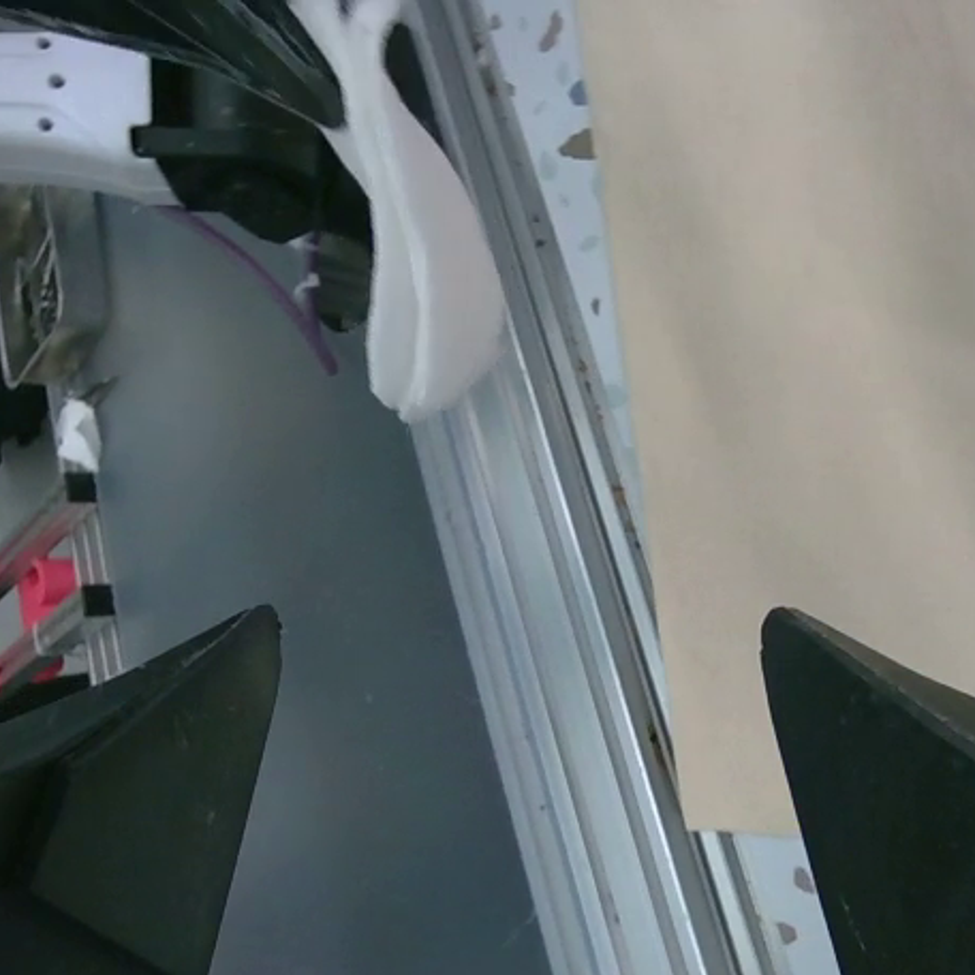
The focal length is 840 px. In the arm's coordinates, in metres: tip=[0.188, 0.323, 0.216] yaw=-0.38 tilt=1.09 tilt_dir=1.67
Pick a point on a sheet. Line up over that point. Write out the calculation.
Sheet: pixel (903, 240)
Spot straight below the gripper: (897, 587)
Error right in the picture: about 0.006 m
Error up in the picture: about 0.124 m
Picture right, in the arm's axes = (cos(yaw), sin(yaw)) = (cos(-0.38), sin(-0.38)) = (0.929, -0.371)
Picture up, in the arm's axes = (-sin(yaw), cos(yaw)) = (0.371, 0.929)
Move = error right * picture right + error up * picture up = 0.006 * (0.929, -0.371) + 0.124 * (0.371, 0.929) = (0.052, 0.113) m
New position = tip + move = (0.188, 0.323) + (0.052, 0.113) = (0.240, 0.436) m
Distance to move = sqrt(0.052^2 + 0.113^2) = 0.124 m
Lined up before moving (within 0.02 m)? 0.124 >= 0.02, so no
